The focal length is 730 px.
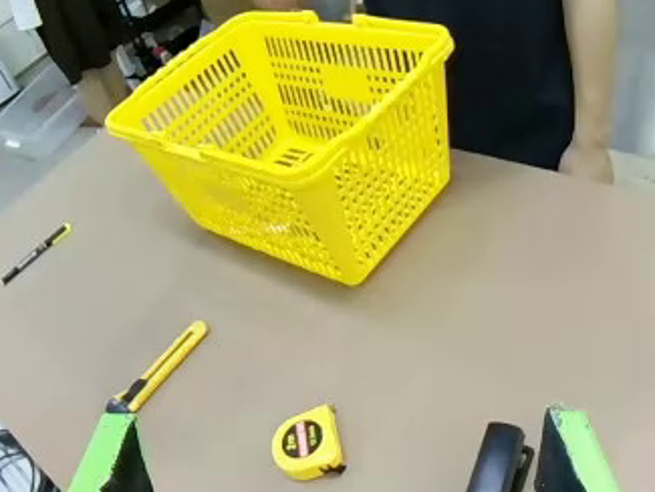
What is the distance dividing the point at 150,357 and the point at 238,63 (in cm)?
39.9

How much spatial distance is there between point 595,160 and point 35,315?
76.1cm

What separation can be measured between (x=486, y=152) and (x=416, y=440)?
492 millimetres

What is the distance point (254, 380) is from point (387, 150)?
0.262m

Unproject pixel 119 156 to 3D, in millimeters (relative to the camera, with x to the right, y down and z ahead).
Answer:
(-340, -144, 1160)

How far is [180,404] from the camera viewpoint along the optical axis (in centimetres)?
72.8

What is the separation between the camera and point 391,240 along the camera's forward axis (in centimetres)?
77.5

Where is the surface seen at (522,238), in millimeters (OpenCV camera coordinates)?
(202, -6, 741)

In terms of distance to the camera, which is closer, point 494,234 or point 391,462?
point 391,462

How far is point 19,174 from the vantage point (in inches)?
125.18

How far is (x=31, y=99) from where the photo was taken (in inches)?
143.80

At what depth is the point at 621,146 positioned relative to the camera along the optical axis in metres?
2.181

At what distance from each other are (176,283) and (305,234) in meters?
0.225

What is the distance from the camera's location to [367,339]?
71.3 centimetres

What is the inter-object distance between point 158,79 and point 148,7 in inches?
102.97

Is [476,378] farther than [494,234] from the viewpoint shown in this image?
No

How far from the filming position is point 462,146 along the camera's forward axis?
3.254ft

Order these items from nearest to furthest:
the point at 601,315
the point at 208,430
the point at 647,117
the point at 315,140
the point at 601,315 → the point at 208,430 → the point at 315,140 → the point at 647,117

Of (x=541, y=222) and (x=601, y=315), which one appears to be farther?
(x=541, y=222)

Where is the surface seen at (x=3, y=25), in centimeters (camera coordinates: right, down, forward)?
(-195.4, -130.0, 395.4)

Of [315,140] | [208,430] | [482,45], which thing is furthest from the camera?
[315,140]

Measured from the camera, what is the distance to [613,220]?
0.716m

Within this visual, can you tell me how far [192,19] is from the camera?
331.9cm
